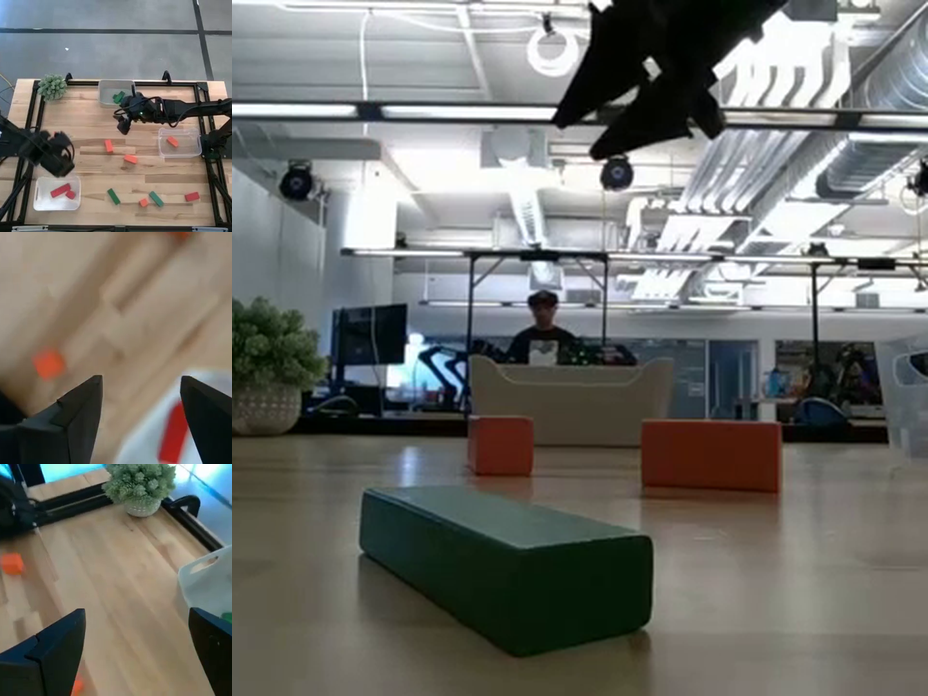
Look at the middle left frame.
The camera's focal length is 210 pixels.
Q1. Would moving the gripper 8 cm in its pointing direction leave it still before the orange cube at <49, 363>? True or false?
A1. true

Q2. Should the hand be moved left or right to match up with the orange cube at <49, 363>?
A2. left

